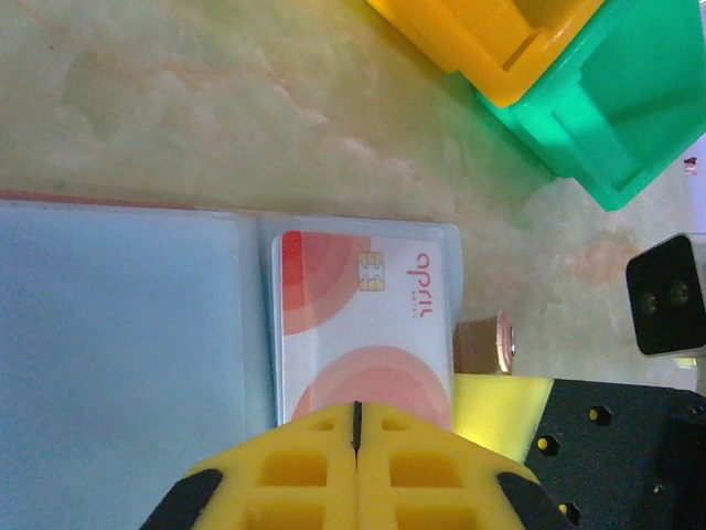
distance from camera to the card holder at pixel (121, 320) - 8.7 centimeters.
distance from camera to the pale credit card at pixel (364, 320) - 12.4 centimeters.
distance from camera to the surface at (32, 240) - 7.9 centimeters.
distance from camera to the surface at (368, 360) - 12.3 centimeters.
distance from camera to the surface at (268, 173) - 12.9 centimeters.
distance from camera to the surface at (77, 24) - 10.0 centimeters.
